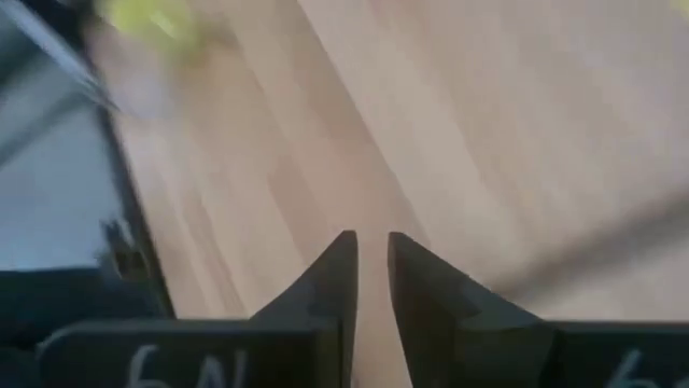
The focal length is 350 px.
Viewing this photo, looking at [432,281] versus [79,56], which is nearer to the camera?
[432,281]

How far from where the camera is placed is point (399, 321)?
9.4 centimetres

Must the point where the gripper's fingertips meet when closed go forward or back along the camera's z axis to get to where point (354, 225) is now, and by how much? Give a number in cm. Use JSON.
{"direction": "forward", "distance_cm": 28.8}

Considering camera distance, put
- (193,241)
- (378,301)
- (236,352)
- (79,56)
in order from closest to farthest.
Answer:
(236,352) → (378,301) → (193,241) → (79,56)

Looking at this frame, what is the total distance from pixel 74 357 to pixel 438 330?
0.057 metres

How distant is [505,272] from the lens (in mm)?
344

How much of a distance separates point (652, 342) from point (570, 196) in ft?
1.147

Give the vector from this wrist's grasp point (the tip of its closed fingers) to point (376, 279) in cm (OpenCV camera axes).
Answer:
(2.4, 7.3, 26.9)

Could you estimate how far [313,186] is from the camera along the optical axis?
0.421m

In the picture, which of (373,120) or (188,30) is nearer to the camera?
(373,120)

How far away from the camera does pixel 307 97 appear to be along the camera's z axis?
0.445 meters

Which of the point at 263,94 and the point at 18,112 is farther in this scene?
the point at 18,112

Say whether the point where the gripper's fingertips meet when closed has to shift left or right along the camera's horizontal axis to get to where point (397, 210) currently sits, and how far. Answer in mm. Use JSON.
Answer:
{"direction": "right", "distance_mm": 48}

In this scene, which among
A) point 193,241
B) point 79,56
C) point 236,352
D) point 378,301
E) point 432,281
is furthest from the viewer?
point 79,56

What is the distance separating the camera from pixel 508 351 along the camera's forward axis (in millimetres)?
46

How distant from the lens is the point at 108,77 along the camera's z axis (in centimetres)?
55.9

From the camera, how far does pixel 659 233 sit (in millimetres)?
312

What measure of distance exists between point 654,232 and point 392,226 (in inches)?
9.36

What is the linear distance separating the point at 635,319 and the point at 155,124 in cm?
61.1

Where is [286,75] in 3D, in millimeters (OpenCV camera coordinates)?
(-75, -155, 459)

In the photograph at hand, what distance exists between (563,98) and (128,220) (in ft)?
1.831

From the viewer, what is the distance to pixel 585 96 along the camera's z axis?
336 millimetres

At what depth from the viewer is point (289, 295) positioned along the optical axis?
67mm

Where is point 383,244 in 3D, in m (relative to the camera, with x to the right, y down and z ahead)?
(0.043, 0.054, 0.383)

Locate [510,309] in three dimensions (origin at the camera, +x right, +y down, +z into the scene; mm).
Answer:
(30, 21, 64)

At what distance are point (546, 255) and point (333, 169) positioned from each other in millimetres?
240

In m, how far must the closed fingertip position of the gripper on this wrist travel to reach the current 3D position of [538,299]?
0.296
